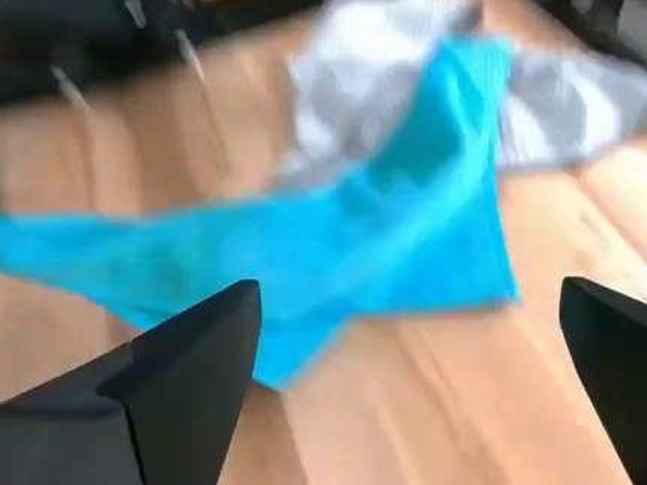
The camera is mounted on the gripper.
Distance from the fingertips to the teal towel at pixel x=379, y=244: 18.5cm.
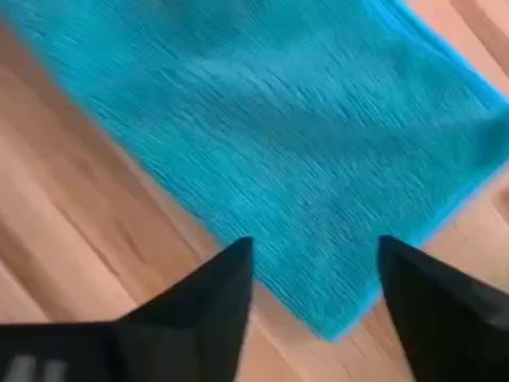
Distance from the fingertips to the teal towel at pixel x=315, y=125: 8.1cm.
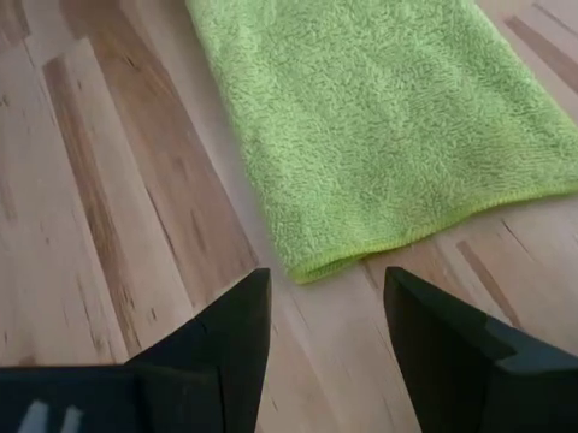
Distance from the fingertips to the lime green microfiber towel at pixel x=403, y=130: 13.0cm.
